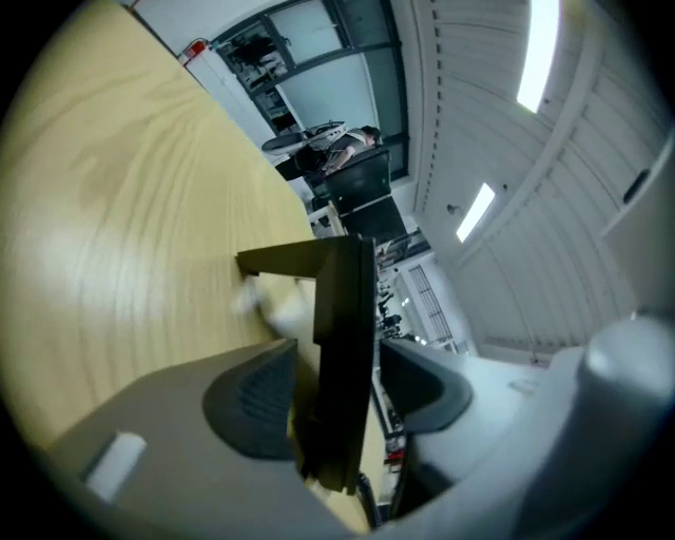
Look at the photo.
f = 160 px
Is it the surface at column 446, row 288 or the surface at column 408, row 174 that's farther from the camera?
The farther one is the surface at column 446, row 288.
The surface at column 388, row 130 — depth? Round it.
221 centimetres, roughly.
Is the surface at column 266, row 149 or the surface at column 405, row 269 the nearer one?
It's the surface at column 266, row 149.
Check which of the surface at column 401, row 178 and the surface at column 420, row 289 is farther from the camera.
The surface at column 420, row 289 is the farther one.
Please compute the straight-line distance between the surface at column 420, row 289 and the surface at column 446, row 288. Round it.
Approximately 97 centimetres.
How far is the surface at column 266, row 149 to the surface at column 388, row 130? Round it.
223 centimetres or so.
